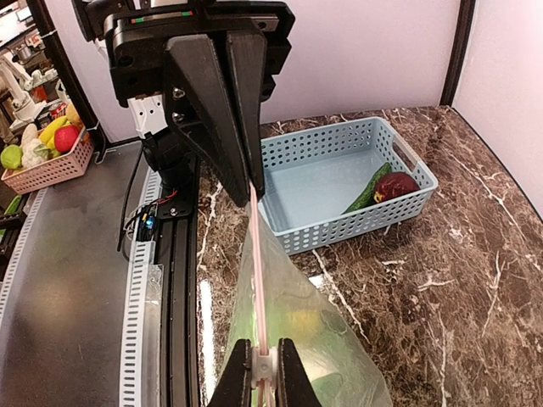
> Along the viewing direction, how far away is point 100,355? Use millimeters.
Around 370 mm.
> Which lies at a shorter distance from the camera: point 103,138 or point 269,35?
Point 269,35.
> How far into the scene is point 215,354, counting from the camera? Use millimeters.
Around 370 mm.
> So how far away from us is point 350,196 in this picture? Use millimeters.
Around 517 mm.
> depth from camera for point 64,390
Use millimeters.
Around 329 mm.
> How much distance separates the camera from point 327,216? Use millimeters.
Around 494 mm.
> What is the direct line distance between point 100,355 and point 350,196? Use millimeters.
Around 512 mm.
